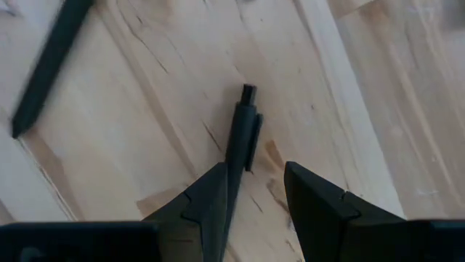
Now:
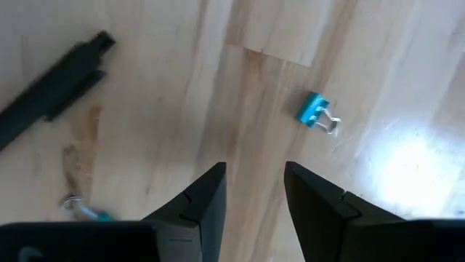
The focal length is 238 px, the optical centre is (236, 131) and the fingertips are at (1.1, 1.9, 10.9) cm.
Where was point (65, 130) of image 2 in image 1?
[260, 170]
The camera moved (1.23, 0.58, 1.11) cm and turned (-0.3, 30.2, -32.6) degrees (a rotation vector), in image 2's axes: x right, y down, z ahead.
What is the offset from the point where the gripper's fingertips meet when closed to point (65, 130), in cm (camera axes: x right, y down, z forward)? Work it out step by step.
In image 1: (260, 170)
Lens distortion: small
Without the rotation = (260, 170) rotated by (0.3, -30.2, 32.6) degrees = (106, 142)
Disparity in x = 106 - 65 = 41 px
Pixels from centre = 106 - 236 = -130 px
Depth = (focal length · move right - pixels from centre · move ahead) / disparity = (238 · 1.23 - (-130) · 1.11) / 41 = (292.74 - (-144.3)) / 41 = 437.04 / 41 = 10.7 cm
Right of the camera = (x - centre x) · depth / focal length = (65 - 236) · 10.7 / 238 = -7.7 cm
Down from the camera = (y - centre y) · depth / focal length = (130 - 131) · 10.7 / 238 = 0.0 cm
From the fingertips = (right, down, depth) - fingertips = (-7.7, 0.0, 10.7) - (1.1, 1.9, 10.9) = (-8.8, -1.9, -0.2) cm
Between the fingers? no
